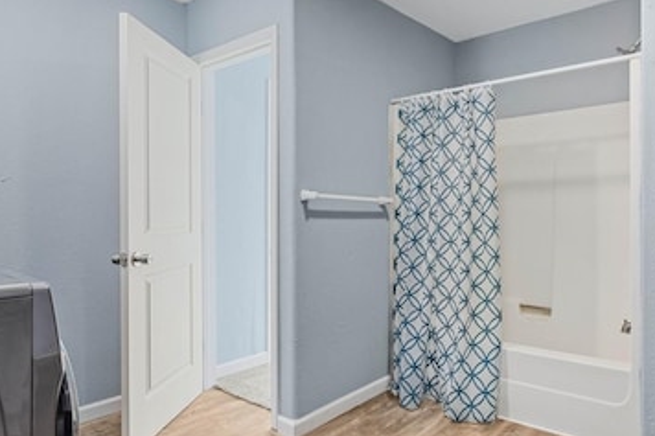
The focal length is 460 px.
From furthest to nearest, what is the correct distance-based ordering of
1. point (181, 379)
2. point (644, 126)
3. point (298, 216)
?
1. point (181, 379)
2. point (298, 216)
3. point (644, 126)

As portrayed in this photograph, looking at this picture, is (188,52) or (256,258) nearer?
(188,52)

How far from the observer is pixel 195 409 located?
2737mm

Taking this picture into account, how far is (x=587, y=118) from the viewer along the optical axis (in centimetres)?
246

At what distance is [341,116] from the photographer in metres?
2.47

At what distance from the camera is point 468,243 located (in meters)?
2.31

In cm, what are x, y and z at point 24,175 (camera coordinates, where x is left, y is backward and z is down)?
(132, -247, -19)

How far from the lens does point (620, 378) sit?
1772 millimetres

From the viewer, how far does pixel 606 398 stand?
1.82 metres

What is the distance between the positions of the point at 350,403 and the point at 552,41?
2496 millimetres

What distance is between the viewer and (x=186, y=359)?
2740mm

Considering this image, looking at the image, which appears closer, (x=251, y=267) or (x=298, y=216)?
(x=298, y=216)

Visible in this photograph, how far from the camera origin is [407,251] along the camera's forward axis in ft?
8.59

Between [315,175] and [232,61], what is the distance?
85cm

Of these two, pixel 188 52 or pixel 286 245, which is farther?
pixel 188 52

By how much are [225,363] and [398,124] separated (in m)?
1.93

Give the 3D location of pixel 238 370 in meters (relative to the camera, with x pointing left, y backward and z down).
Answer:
(0.54, -3.32, 1.03)

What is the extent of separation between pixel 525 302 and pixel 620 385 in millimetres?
1021

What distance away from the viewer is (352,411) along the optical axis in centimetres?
247

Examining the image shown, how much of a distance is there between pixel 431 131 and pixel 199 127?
1.32 metres

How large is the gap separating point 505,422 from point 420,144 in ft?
5.03

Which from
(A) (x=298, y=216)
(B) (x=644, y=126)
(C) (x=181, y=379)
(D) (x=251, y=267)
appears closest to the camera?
(B) (x=644, y=126)

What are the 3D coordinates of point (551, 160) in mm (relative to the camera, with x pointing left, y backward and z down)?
(-1404, -2635, -356)
